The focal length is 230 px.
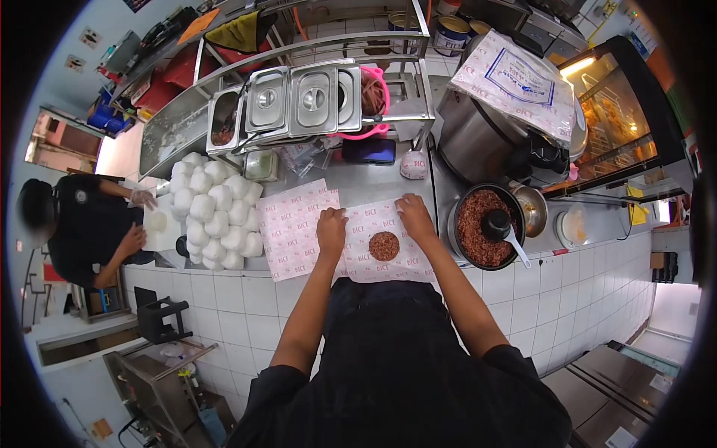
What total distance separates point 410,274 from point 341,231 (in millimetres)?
238

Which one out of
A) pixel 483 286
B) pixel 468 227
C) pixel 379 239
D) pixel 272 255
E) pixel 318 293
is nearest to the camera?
pixel 318 293

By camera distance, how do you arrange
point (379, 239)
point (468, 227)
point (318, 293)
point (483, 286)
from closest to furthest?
point (318, 293) → point (468, 227) → point (379, 239) → point (483, 286)

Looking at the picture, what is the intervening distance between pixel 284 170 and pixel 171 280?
1914 millimetres

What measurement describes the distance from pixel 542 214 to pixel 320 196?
0.768 meters

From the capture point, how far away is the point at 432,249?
1.747ft

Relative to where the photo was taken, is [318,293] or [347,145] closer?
[318,293]

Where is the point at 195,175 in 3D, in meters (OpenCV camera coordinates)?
(-0.532, -0.178, 0.598)

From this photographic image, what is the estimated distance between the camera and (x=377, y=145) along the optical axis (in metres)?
0.762

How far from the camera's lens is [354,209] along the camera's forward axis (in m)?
0.694

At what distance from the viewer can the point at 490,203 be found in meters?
0.605

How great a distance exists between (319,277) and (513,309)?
1666mm

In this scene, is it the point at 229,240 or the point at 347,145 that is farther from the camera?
the point at 347,145

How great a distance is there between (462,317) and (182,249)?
3.146ft

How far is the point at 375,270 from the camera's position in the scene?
66.2 cm

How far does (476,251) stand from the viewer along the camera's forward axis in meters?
0.567

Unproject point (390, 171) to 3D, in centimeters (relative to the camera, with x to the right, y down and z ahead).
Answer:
(10.2, -18.0, 69.5)

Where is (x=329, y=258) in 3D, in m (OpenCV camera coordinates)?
(-0.068, 0.069, 0.553)

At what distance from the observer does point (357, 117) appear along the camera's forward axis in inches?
17.91

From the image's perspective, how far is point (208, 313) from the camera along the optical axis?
62.77 inches

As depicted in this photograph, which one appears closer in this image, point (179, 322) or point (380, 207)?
point (380, 207)

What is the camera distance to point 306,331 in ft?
1.381

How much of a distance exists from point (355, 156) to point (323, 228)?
28.4 cm
